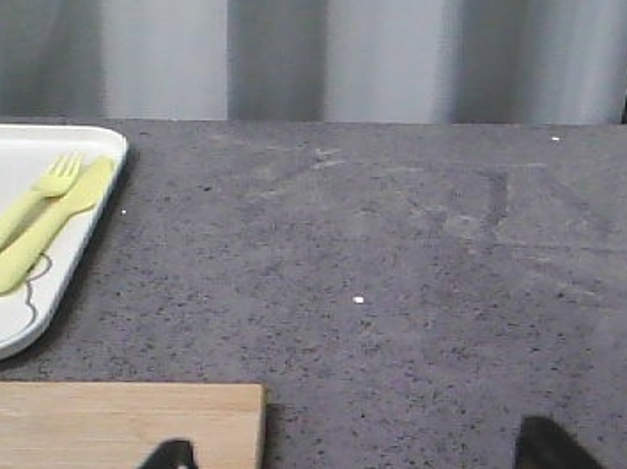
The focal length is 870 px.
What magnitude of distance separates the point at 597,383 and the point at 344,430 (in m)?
0.132

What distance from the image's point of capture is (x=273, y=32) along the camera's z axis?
2.257 feet

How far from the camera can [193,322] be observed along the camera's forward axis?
0.470 meters

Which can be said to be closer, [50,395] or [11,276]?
[50,395]

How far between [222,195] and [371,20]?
19.5cm

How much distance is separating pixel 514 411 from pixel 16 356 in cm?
24.8

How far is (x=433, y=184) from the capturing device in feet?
2.006

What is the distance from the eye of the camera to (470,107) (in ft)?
2.332

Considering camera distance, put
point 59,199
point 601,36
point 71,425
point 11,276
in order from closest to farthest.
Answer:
1. point 71,425
2. point 11,276
3. point 59,199
4. point 601,36

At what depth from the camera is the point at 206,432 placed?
1.231 ft

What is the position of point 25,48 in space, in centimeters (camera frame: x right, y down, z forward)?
(-22.9, -14.8, 71.5)

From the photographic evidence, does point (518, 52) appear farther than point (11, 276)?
Yes

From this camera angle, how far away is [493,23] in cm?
67.6

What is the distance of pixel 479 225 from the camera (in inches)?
22.08

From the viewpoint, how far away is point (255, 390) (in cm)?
39.8

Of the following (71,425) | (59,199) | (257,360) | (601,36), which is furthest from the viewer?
(601,36)

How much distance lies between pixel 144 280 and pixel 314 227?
0.116 meters

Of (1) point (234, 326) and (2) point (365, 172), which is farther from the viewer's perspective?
(2) point (365, 172)

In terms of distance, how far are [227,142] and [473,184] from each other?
190 millimetres

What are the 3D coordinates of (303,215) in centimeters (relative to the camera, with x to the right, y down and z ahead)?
(-0.6, -1.3, 57.3)

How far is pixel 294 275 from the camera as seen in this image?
511mm

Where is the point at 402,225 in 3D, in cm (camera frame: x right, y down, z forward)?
(5.8, -0.6, 56.0)

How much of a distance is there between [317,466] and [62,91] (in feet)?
1.539
